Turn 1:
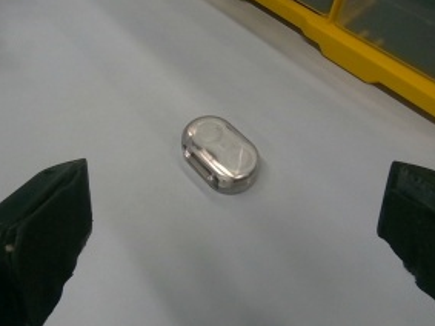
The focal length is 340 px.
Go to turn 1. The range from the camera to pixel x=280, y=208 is two hundred thirty-six millimetres.
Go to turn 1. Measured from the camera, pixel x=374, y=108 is two hundred eighty-six millimetres away.
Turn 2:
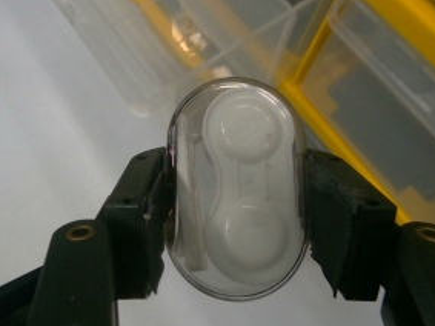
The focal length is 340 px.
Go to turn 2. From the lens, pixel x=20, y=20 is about three hundred sixty-one millimetres away.
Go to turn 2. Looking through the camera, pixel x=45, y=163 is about three hundred thirteen millimetres away.
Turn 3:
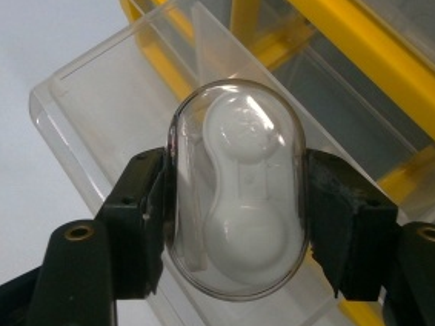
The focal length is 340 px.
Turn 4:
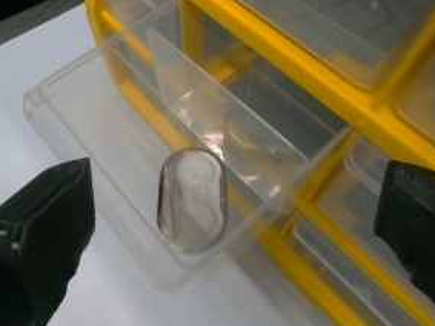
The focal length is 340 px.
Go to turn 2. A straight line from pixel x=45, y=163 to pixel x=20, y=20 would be one hundred seventy-seven millimetres long.
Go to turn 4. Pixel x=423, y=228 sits seventy-seven millimetres from the camera.
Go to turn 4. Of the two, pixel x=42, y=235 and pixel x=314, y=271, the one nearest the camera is pixel x=42, y=235.
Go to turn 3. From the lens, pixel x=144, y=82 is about three hundred forty-five millimetres away.
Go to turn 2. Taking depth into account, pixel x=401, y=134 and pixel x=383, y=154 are twenty-one millimetres apart.
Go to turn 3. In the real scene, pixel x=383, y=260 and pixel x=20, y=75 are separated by three hundred eighty-five millimetres, point to point.
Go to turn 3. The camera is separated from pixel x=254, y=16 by one hundred seventy-nine millimetres.
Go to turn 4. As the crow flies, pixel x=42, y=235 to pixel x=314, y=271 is two hundred sixty-one millimetres.
